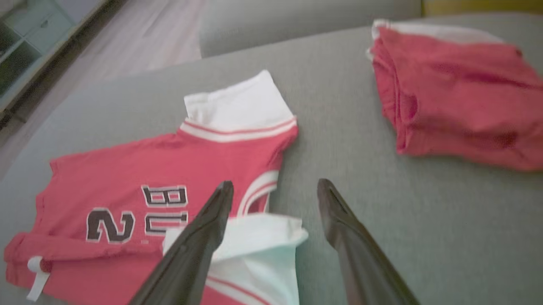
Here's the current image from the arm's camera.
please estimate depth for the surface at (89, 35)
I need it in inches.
80.8 inches

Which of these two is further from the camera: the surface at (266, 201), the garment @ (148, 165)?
the garment @ (148, 165)

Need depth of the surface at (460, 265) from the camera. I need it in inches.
6.1 inches

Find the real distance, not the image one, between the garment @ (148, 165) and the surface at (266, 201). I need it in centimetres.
18.0 centimetres

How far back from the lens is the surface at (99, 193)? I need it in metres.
0.287 metres

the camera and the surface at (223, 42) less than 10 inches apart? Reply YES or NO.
NO

